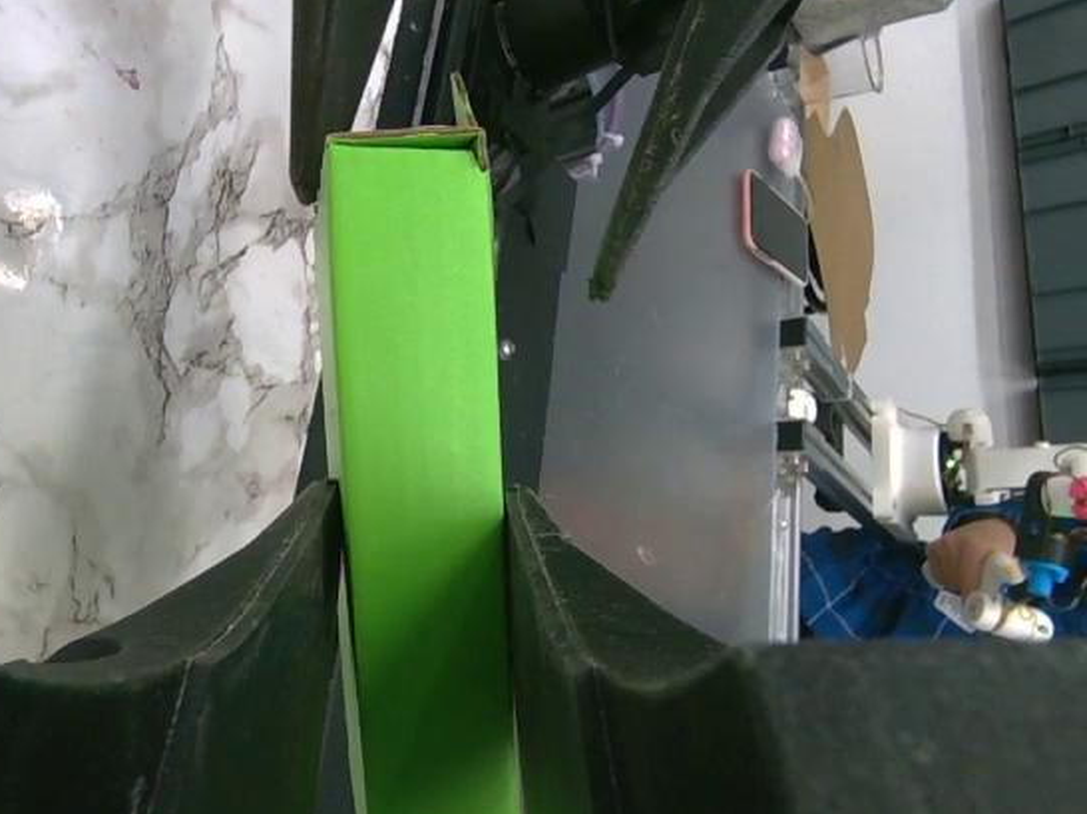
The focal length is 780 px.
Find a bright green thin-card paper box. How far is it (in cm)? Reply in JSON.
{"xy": [407, 211], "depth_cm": 12.0}
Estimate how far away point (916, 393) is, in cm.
189.4
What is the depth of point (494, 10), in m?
0.43
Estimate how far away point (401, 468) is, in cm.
12.1
